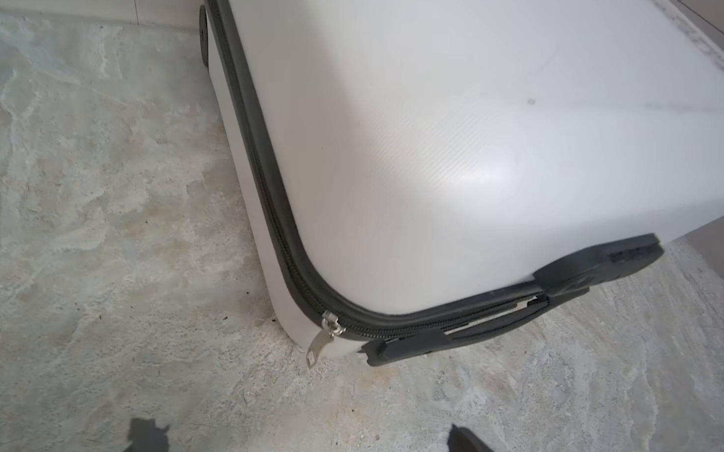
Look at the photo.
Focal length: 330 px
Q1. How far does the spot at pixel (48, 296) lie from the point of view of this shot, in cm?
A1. 20.0 cm

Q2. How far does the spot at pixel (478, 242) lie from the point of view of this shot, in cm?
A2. 12.1 cm

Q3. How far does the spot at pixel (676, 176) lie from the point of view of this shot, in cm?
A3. 15.4 cm

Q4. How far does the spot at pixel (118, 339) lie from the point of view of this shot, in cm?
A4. 20.5 cm

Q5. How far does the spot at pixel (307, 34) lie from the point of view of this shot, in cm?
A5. 13.0 cm

